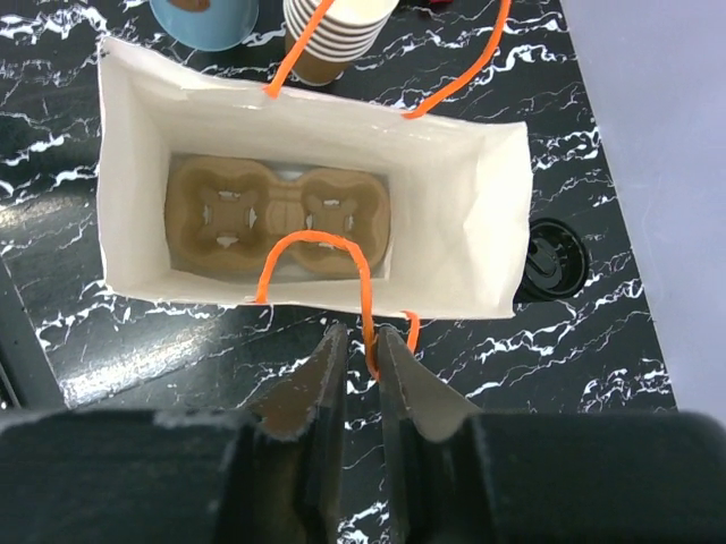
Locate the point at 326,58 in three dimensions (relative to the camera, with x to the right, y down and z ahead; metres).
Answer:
(-0.038, -0.199, 0.402)

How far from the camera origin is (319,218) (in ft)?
1.269

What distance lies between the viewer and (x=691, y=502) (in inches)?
1.19

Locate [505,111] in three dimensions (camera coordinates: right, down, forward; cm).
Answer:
(17.5, -21.0, 56.0)

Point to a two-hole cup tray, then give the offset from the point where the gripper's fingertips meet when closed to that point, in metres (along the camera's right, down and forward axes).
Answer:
(277, 215), offset (-0.071, -0.069, 0.211)

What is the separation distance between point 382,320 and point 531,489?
48.4cm

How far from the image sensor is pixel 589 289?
60.0 cm

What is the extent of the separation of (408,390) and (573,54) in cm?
65.4

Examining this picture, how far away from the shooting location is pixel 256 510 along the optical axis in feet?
0.146

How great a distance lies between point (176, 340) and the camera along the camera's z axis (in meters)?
0.446

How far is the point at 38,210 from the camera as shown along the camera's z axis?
1.344 ft

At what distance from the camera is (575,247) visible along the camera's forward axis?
48.3cm

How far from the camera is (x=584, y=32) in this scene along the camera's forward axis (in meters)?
0.572

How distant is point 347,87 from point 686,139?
39.4 cm

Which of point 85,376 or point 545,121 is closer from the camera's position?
point 85,376

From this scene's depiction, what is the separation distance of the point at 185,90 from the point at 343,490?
435 mm

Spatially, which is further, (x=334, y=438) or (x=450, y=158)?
(x=450, y=158)

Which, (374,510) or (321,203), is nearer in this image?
(321,203)
